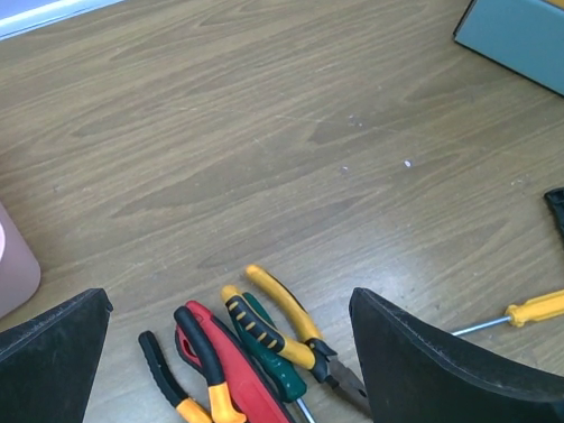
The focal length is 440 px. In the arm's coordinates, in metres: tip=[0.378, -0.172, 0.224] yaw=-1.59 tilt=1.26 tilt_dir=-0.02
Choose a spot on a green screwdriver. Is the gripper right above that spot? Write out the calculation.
Green screwdriver: pixel (278, 364)
Where the gripper would land: (234, 365)
Gap right in the picture ≈ 0.032 m
Gap up in the picture ≈ 0.001 m
Picture right, in the arm's axes = (cos(yaw), sin(yaw)) = (cos(-1.59), sin(-1.59)) = (-0.019, -1.000)
Picture up, in the arm's axes = (-sin(yaw), cos(yaw)) = (1.000, -0.019)
Move = gap right × picture right + gap up × picture up = 0.032 × (-0.019, -1.000) + 0.001 × (1.000, -0.019) = (0.000, -0.032) m
Target = tip + move = (0.378, -0.172) + (0.000, -0.032) = (0.378, -0.204) m
Distance to move = √(0.000² + (-0.032)²) = 0.032 m
Lined up (within 0.02 m)? 0.032 ≥ 0.02, so no
